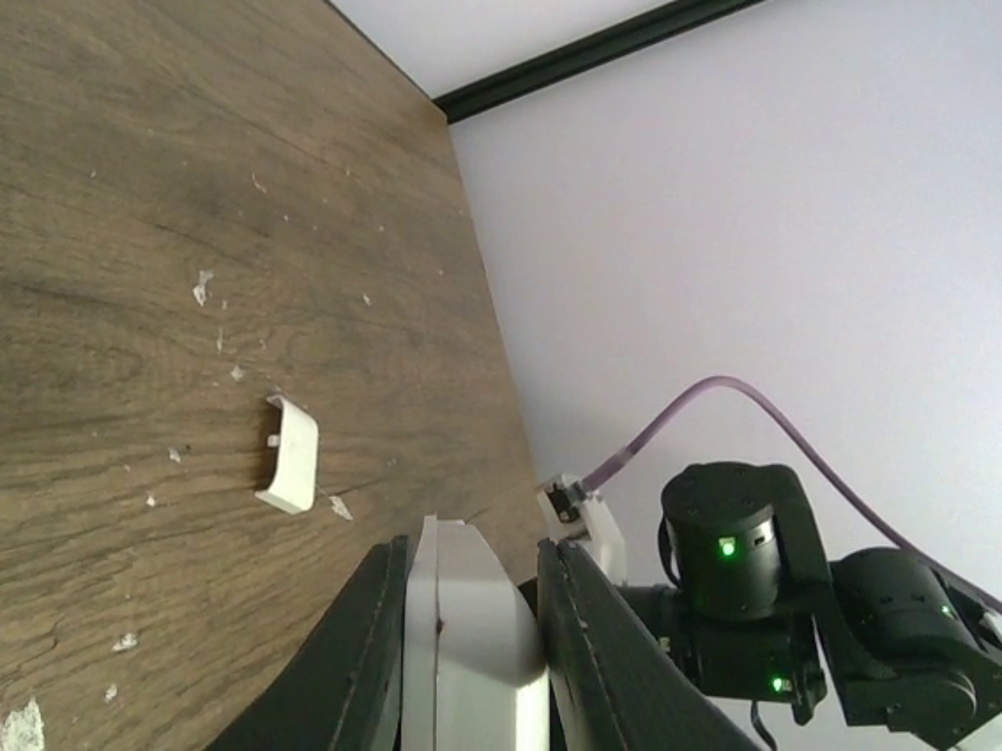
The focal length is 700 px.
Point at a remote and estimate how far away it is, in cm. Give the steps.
Position in the image: (469, 654)
Opposite edges: (403, 633), (539, 633)
Size in the image = 539 − 403 = 136 px
True size ≈ 1.3 cm
Distance from the camera = focal length × true size ÷ size in the image = 700 × 1.3 ÷ 136 = 6.7 cm
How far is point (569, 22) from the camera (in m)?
0.775
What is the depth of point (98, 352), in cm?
27.1
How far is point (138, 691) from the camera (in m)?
0.246
